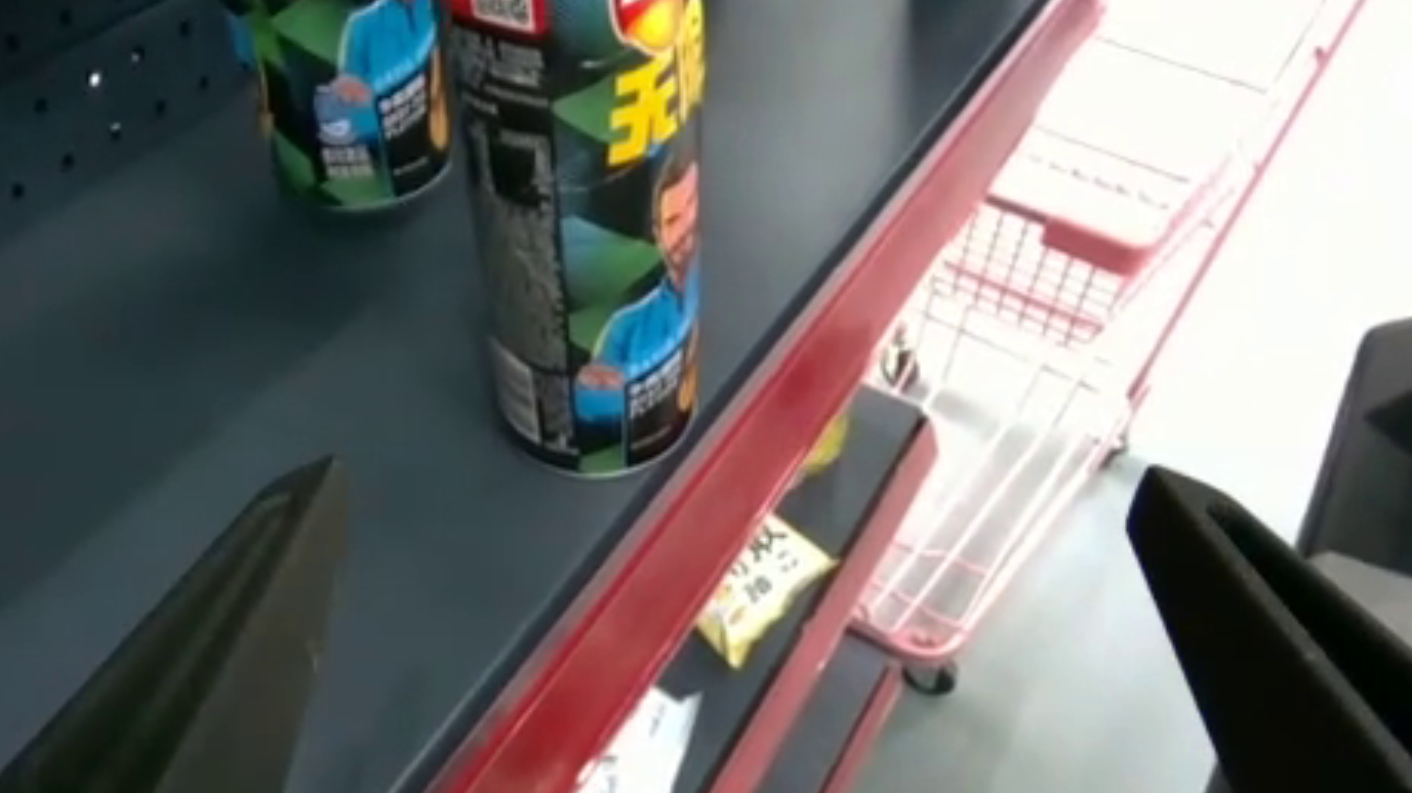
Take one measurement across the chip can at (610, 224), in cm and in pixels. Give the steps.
True size ≈ 6.2 cm
Opposite edges: (475, 224), (696, 224)
Size in the image = 696 − 475 = 221 px
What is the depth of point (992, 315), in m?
0.93
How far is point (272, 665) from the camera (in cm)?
10.4
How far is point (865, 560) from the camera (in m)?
0.87
